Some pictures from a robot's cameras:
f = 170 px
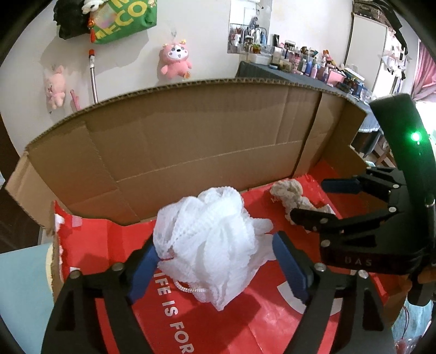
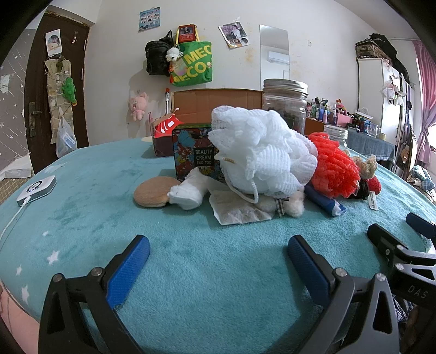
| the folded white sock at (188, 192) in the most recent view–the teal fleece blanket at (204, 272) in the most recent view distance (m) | 0.069 |
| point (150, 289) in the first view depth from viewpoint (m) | 0.132 |
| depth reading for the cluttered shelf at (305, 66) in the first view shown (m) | 0.829 |
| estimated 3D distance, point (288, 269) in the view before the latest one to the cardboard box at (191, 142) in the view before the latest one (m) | 0.113 |
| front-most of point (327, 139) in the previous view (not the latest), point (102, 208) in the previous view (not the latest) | point (102, 208) in the previous view (not the latest) |
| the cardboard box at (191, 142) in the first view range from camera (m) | 0.127 |
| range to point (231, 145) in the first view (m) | 0.146 |
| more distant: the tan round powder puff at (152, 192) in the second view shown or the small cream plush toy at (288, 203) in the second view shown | tan round powder puff |
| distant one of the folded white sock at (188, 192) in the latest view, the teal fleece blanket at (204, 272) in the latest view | folded white sock |
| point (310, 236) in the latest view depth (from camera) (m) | 0.116 |
